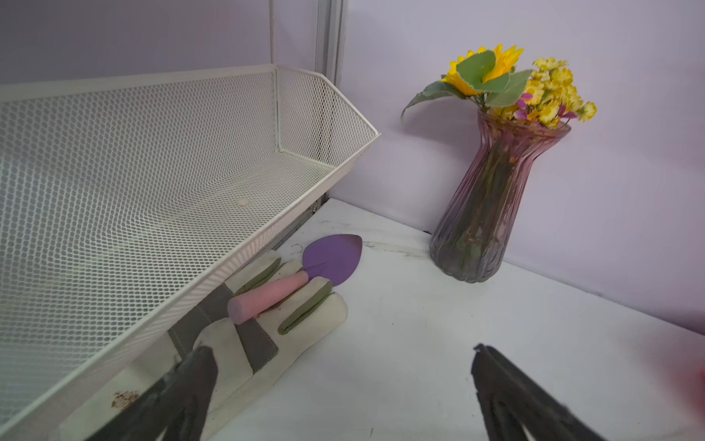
### What depth would a depth sensor at the camera report for the glove at (x=231, y=347) in inches? Roughly is fine.
11 inches

### Next, the distance between the surface at (x=301, y=201) and the glove at (x=231, y=347). I need it in inches. Roughly is fine.
7 inches

### Which is closer to the camera if you compare the surface at (x=607, y=331) and the surface at (x=221, y=7)?
the surface at (x=221, y=7)

### What's the camera's distance to the surface at (x=160, y=253) in inches? Roughly is fine.
8 inches

